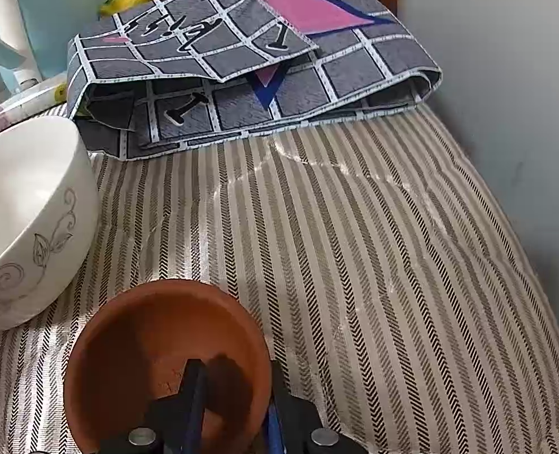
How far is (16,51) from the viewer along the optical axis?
0.811 ft

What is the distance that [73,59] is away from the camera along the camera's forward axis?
20.3cm

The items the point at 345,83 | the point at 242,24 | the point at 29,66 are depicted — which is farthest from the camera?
the point at 29,66

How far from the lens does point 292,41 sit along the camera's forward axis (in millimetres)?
226

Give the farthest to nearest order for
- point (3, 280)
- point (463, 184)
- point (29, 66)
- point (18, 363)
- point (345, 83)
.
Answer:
point (29, 66) > point (345, 83) > point (463, 184) > point (18, 363) > point (3, 280)

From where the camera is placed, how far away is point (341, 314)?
138 mm

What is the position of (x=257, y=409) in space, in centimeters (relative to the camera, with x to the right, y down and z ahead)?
(-0.5, 5.2, 8.9)

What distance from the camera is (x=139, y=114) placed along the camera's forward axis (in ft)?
0.694

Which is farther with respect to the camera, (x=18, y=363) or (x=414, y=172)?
(x=414, y=172)

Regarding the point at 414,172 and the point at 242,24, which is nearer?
the point at 414,172

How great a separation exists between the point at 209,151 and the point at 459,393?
185 mm

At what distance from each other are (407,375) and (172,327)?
0.299ft

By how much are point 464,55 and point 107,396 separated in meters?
0.433

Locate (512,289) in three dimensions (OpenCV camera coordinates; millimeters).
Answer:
(116, 25, 141)

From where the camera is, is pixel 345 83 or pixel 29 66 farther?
pixel 29 66

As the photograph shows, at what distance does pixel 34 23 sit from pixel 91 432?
0.384 m

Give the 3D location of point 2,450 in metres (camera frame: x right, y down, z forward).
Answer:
(-0.125, 0.098, 0.095)

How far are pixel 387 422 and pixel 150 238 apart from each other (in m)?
0.138

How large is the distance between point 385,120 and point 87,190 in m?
0.187

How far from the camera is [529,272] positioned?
148mm

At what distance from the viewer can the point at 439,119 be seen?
0.230 m

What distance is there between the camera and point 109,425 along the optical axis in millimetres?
92

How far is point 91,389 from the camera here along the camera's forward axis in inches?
3.73
